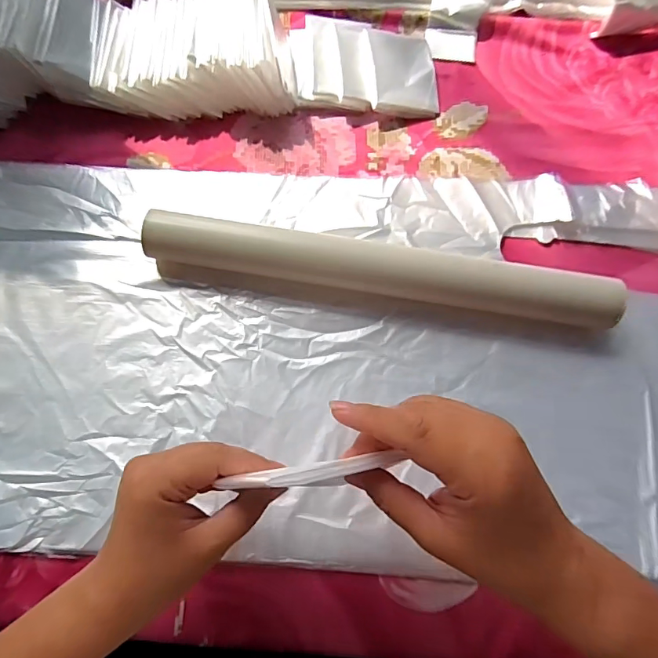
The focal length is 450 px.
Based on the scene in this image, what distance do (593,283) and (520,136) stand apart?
16.4 centimetres

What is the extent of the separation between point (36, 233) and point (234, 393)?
22.0 cm

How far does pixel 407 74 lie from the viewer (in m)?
0.430

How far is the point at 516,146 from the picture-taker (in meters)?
0.431

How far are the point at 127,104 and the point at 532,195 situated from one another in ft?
1.178

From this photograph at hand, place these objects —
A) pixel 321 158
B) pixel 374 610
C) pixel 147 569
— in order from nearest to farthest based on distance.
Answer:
pixel 147 569
pixel 374 610
pixel 321 158

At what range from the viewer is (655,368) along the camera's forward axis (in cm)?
37.6

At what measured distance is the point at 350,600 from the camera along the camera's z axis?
0.312 metres

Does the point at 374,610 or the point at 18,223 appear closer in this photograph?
the point at 374,610

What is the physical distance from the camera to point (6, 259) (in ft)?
1.181

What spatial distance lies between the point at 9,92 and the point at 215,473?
15.64 inches

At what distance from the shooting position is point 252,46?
1.224ft

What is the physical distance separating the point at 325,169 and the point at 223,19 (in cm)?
14.8

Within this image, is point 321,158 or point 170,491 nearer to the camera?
point 170,491

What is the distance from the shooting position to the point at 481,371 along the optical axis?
0.368 meters

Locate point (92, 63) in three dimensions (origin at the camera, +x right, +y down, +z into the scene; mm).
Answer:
(-205, -228, 380)

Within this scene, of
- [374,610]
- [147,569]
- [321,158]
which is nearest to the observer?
[147,569]

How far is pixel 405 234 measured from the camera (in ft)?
1.287

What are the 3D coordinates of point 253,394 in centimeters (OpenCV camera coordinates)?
(-5.9, 5.1, 34.5)

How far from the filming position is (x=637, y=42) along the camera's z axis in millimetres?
471

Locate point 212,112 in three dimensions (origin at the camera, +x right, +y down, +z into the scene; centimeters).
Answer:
(-10.8, -19.7, 41.2)

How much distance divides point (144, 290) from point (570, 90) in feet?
1.398

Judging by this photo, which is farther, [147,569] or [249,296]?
[249,296]
